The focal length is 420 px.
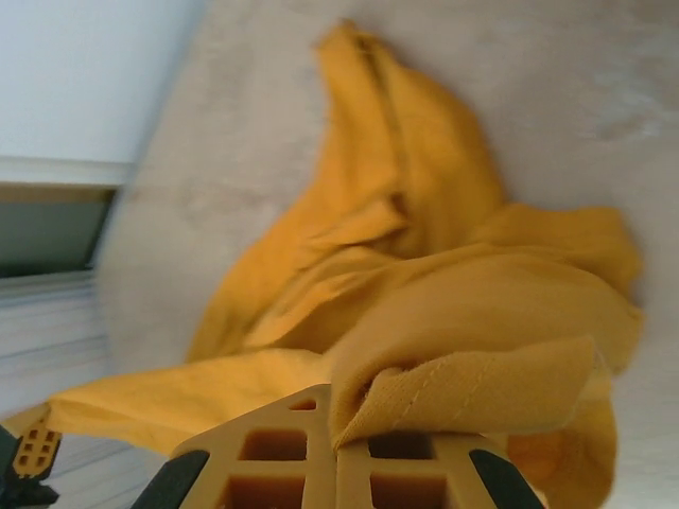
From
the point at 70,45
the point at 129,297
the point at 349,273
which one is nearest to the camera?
the point at 349,273

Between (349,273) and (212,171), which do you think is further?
(212,171)

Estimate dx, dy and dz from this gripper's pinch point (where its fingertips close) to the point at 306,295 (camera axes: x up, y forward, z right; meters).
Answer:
(0.000, 0.231, -0.025)

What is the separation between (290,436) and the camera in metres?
0.07

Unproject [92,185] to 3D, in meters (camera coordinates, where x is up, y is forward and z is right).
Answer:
(0.127, 0.787, -0.463)

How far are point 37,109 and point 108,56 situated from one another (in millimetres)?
139

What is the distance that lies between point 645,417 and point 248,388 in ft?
0.90

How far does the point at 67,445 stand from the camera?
76.3 centimetres

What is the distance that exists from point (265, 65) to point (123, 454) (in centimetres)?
78.7

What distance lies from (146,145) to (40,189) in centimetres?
27.8

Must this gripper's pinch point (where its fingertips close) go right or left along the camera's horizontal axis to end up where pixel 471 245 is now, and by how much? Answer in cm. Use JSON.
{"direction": "right", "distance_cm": 7.4}

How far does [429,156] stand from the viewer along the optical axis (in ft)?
0.84

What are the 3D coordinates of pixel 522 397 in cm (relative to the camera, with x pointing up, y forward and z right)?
(-2.3, 6.7, 3.0)

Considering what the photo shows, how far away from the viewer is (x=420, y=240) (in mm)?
272

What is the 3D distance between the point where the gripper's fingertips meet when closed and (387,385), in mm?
32

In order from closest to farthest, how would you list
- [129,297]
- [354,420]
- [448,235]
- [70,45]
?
[354,420] → [448,235] → [70,45] → [129,297]

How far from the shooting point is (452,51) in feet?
0.85

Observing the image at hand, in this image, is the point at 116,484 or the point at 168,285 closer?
the point at 168,285

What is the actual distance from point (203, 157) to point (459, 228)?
0.36 meters

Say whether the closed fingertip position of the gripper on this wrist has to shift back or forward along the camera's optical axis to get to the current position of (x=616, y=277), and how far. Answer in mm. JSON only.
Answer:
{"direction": "forward", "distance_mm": 106}

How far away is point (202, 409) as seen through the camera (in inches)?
14.93

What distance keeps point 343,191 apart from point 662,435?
0.749ft

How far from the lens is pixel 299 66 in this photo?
0.36 metres

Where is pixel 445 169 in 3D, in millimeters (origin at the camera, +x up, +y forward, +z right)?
(50, 251, 65)

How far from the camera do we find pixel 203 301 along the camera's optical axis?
1.731 feet

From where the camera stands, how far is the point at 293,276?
367mm

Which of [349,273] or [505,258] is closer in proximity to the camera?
[505,258]
